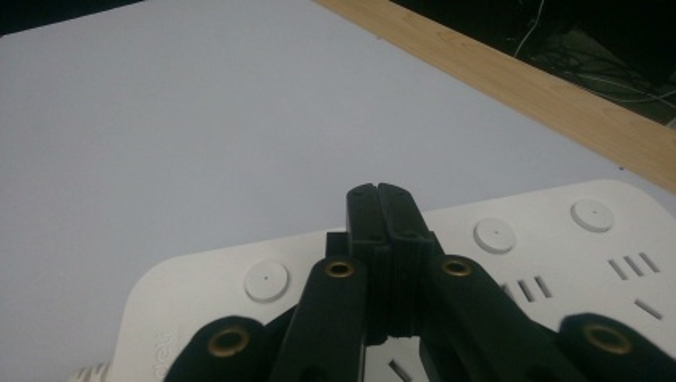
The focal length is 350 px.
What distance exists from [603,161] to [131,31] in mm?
372

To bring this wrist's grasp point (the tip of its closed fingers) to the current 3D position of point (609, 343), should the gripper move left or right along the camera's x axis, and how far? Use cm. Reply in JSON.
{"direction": "right", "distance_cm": 3.2}

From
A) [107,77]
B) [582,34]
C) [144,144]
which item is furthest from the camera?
[582,34]

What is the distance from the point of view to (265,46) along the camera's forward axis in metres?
0.287

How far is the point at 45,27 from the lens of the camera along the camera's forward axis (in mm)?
304

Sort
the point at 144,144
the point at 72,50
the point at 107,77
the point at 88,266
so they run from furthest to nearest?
the point at 72,50 > the point at 107,77 > the point at 144,144 > the point at 88,266

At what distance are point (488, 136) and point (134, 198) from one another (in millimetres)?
207

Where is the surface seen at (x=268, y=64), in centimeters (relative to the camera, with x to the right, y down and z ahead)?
(-5.3, -9.8, 26.9)

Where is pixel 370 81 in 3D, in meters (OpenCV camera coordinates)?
(0.024, -0.080, 0.253)

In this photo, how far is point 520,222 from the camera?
0.435 feet

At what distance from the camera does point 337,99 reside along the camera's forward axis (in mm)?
239

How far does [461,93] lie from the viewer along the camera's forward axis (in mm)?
245

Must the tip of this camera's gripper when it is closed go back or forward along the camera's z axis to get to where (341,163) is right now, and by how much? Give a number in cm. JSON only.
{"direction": "forward", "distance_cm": 8.7}

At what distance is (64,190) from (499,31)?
1.552 meters

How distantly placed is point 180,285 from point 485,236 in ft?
0.356

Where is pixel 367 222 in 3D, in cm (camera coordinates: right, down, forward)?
(0.7, 0.7, 8.0)

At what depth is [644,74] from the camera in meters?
1.291

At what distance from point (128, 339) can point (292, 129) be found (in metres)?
0.146

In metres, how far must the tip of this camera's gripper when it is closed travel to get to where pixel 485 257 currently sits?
0.048

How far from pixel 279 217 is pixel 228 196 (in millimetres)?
31

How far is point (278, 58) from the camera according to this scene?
10.81 inches

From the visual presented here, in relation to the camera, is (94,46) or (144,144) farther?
(94,46)

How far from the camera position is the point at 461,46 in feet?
1.072

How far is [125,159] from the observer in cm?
19.9

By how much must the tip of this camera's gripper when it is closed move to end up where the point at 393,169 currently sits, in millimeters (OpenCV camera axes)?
(23, -19, 84)

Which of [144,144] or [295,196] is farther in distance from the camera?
[144,144]

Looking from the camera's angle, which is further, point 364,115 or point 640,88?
point 640,88
